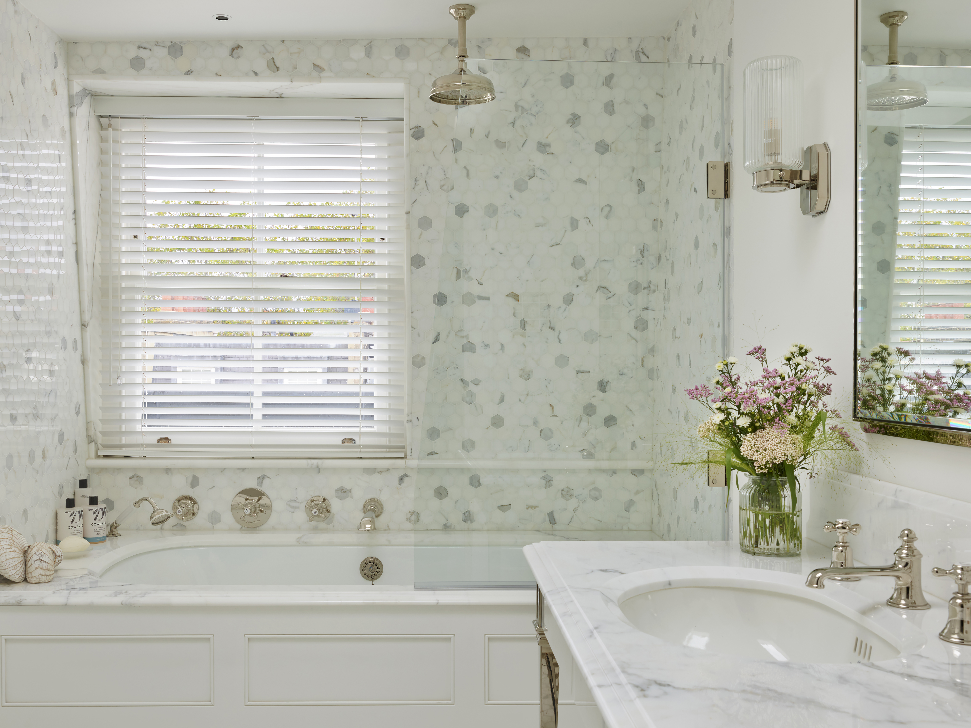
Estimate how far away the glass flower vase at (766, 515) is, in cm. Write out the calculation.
Opposite edges: (769, 475), (769, 555)
Actual size ≈ 14.8 cm
Size in the image = 555 - 475 = 80 px
Focal length ≈ 900 px
Depth = focal length * actual size / size in the image = 900 * 14.8 / 80 = 166.5 cm
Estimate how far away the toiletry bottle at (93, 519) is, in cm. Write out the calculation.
Opposite edges: (94, 495), (96, 543)
Actual size ≈ 16.8 cm
Size in the image = sqrt((96 - 94)^2 + (543 - 495)^2) = 48 px
Depth = focal length * actual size / size in the image = 900 * 16.8 / 48 = 315.0 cm
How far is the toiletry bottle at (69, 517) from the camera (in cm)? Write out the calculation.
Opposite edges: (66, 498), (65, 538)
Actual size ≈ 13.7 cm
Size in the image = sqrt((66 - 65)^2 + (538 - 498)^2) = 40 px
Depth = focal length * actual size / size in the image = 900 * 13.7 / 40 = 308.2 cm
